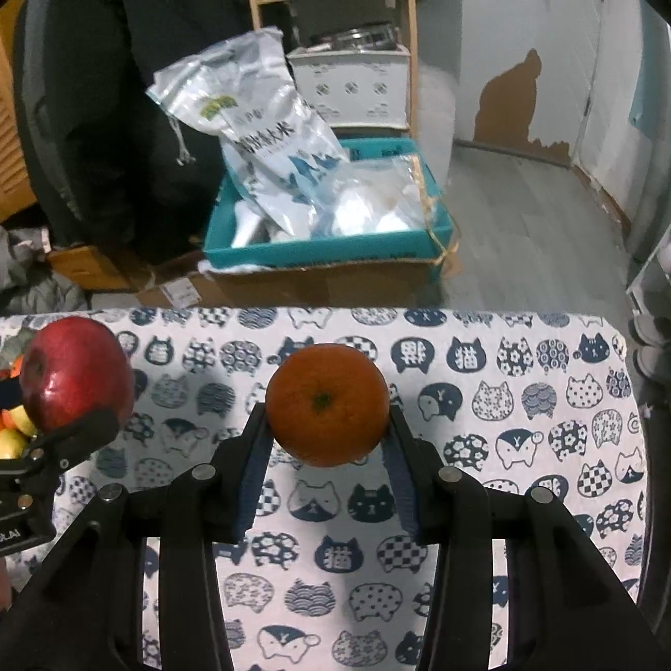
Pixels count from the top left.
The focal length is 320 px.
### Sweeping your eyes left to right across the picture, which one do you see second, the orange located at (326, 399) or the apple located at (76, 369)?
the orange

### After a 180-degree roll of the camera about its lens axis, is the orange located at (326, 399) pictured to the right or left of the apple located at (76, 369)?
left

### Relative to the cloth located at (521, 401), is steering to the left a move away from or toward it?
away from

### If this photo were cropped to just its left half, would most of the cloth located at (521, 401) survive the crop?
no

